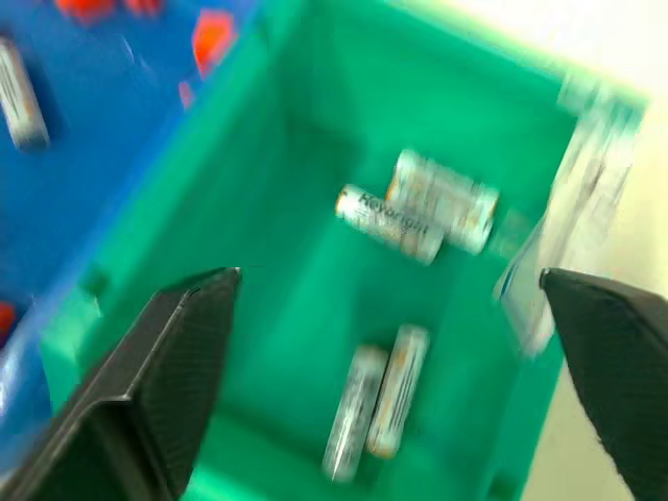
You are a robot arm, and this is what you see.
From the camera, how far is the surface at (604, 380)? Tell me briefly.
In camera coordinates, the surface at (604, 380) has a depth of 0.074 m.
Q: distance between the surface at (145, 455) and the surface at (604, 380)? Tell me briefly.
The Euclidean distance from the surface at (145, 455) to the surface at (604, 380) measures 0.079 m.
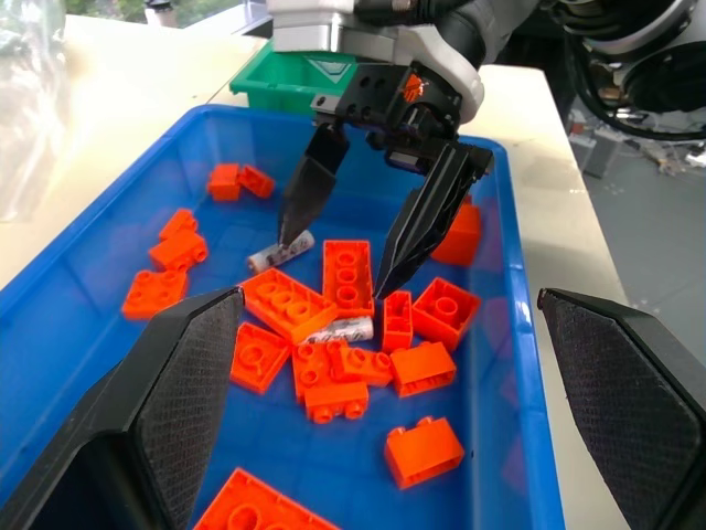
From the camera, how far is the surface at (452, 298)? Tell me briefly.
In camera coordinates, the surface at (452, 298) has a depth of 0.245 m.
Q: distance between the surface at (441, 374) and the surface at (57, 175)? Tell me briefly.
The Euclidean distance from the surface at (441, 374) to the surface at (57, 175) measures 0.347 m.
